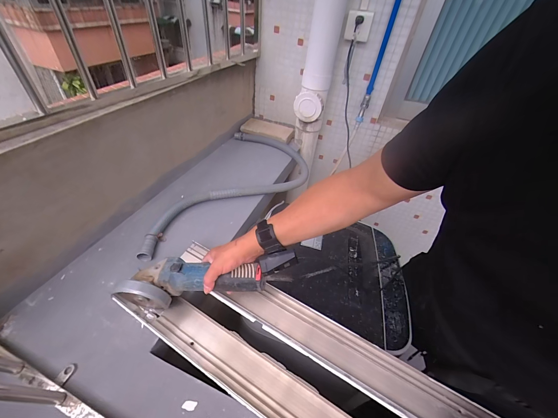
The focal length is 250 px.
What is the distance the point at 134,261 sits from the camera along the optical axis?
62.7cm

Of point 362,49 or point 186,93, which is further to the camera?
point 362,49

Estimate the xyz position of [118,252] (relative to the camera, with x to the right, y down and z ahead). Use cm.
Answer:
(-42.1, 11.4, 64.3)

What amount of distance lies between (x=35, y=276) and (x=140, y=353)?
0.30 m

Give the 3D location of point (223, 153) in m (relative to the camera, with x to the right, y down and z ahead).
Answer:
(-0.249, -0.245, 1.094)

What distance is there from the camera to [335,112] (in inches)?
44.38

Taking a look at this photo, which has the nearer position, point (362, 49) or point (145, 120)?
point (145, 120)

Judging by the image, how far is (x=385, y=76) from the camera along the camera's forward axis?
993 millimetres

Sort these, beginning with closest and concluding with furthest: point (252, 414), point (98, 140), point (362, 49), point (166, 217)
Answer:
point (252, 414)
point (98, 140)
point (166, 217)
point (362, 49)

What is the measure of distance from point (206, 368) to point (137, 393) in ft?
0.40

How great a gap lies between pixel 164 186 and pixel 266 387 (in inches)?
25.57

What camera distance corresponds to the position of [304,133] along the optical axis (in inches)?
43.70

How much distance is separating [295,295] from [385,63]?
93.7cm

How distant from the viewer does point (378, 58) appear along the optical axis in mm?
991

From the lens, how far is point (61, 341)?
19.15 inches

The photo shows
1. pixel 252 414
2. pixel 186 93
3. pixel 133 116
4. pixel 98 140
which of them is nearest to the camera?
pixel 252 414

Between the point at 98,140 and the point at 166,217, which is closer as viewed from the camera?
the point at 98,140

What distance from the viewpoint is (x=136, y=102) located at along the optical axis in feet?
2.06

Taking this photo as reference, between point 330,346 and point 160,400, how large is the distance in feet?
1.07

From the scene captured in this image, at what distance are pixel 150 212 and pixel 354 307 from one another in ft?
2.10

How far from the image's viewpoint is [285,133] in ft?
3.94

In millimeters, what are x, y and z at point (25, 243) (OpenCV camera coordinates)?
(-518, 71, 502)

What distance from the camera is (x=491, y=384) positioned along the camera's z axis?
0.34 meters
